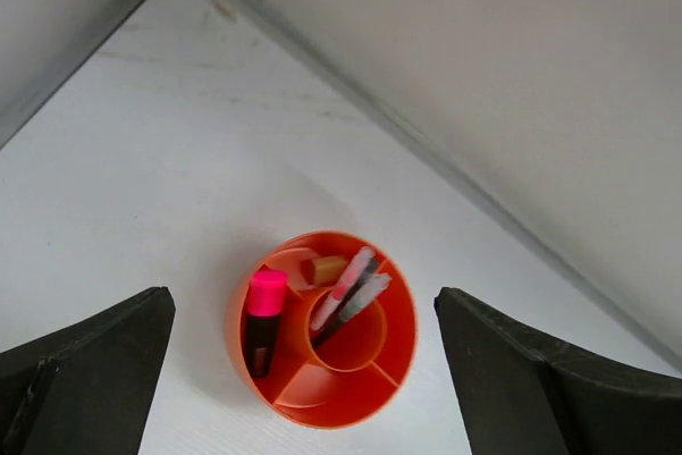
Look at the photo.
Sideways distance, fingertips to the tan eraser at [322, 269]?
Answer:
Right: 0.3 inches
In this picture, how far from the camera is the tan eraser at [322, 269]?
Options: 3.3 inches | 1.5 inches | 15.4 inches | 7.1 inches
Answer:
15.4 inches
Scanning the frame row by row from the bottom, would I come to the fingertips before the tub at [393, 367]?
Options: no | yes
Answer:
no
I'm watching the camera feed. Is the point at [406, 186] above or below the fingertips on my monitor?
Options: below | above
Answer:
above
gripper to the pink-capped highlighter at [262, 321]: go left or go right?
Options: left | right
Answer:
left
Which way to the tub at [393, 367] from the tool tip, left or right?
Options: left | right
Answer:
right
